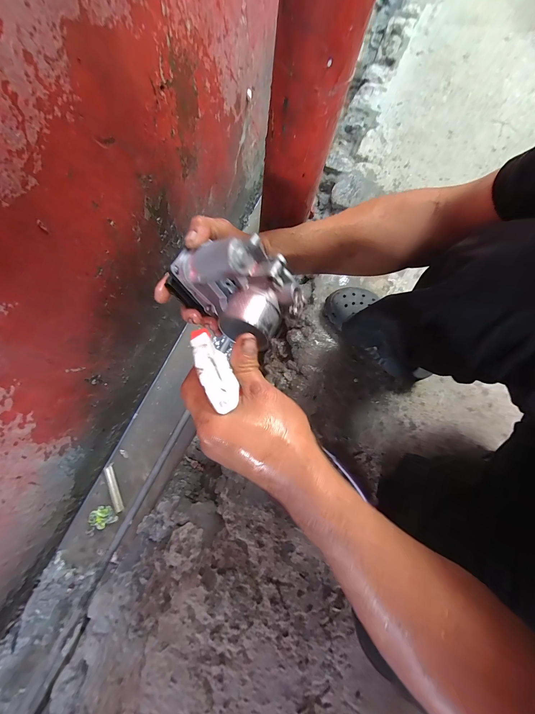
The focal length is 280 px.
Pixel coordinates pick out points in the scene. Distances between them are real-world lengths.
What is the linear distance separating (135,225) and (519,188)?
595 millimetres

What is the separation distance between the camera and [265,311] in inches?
11.43

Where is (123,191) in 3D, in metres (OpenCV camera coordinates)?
(-0.260, -0.300, 0.505)

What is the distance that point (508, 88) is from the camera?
89.7cm

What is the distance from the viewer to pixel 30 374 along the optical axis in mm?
487

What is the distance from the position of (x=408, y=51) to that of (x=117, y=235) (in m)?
1.165

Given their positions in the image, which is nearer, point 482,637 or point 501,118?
point 482,637

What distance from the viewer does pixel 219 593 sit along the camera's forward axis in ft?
1.691

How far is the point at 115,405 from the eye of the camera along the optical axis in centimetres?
83.0

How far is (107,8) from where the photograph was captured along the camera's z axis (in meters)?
0.347

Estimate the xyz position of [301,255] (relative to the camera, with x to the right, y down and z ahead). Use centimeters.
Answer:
(4.4, -13.1, 36.2)

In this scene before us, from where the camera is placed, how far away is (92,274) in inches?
20.40

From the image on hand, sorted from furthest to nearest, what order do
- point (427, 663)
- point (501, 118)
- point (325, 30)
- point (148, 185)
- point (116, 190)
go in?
point (501, 118), point (148, 185), point (116, 190), point (325, 30), point (427, 663)

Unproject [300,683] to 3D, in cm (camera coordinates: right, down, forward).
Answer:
(5.8, 57.8, 49.3)

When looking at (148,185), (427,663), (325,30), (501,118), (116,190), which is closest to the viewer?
(427,663)

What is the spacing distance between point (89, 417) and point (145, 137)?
2.050 ft

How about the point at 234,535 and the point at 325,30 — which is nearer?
the point at 325,30

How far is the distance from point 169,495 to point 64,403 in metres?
0.347

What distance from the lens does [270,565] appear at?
539 mm

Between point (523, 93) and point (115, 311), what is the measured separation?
1.409 m

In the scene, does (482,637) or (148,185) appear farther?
(148,185)

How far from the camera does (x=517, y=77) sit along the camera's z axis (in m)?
0.911

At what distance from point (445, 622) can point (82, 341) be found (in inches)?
26.25
